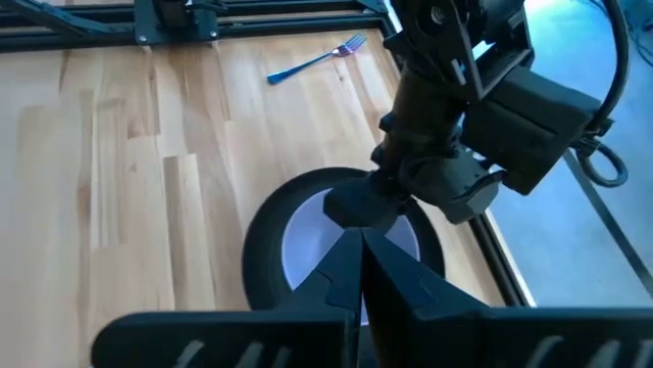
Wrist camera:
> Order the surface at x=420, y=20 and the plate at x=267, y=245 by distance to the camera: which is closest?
The surface at x=420, y=20.
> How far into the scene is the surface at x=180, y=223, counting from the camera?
426 millimetres.
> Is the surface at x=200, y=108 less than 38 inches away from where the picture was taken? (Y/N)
Y.
